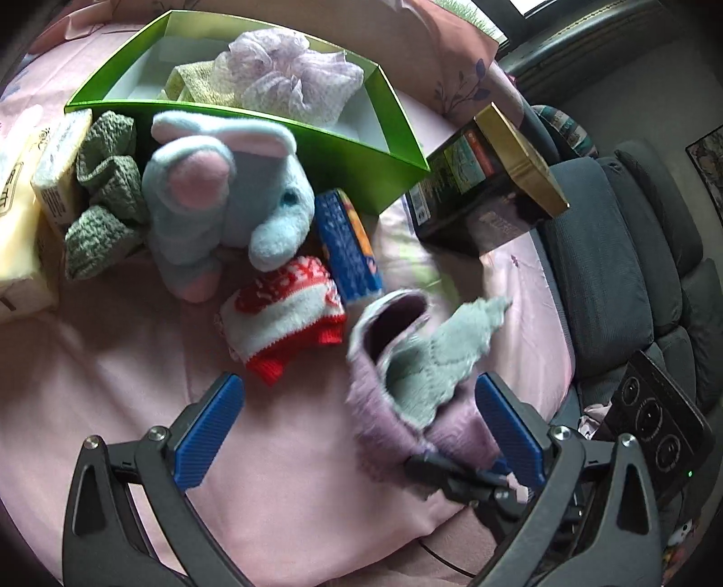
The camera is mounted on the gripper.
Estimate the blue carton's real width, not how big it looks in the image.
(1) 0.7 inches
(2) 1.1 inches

(2) 1.1 inches

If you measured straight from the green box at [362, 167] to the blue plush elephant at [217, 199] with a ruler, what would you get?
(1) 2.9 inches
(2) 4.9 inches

(2) 4.9 inches

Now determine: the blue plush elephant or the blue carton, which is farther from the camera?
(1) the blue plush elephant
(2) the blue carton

(2) the blue carton

